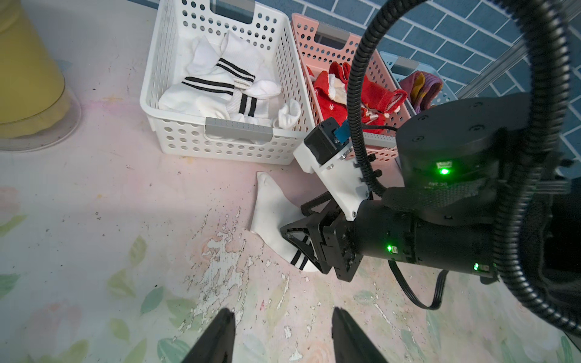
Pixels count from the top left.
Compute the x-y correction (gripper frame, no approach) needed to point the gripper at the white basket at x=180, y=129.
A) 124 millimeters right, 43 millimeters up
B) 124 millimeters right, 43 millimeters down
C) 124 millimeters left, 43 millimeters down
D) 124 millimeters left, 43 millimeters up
D
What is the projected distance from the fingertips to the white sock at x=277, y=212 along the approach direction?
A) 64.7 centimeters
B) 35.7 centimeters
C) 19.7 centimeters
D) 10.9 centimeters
C
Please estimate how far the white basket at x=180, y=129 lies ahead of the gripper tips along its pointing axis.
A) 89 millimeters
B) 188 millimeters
B
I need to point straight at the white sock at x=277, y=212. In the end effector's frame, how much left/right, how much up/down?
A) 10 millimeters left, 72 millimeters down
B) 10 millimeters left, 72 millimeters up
A
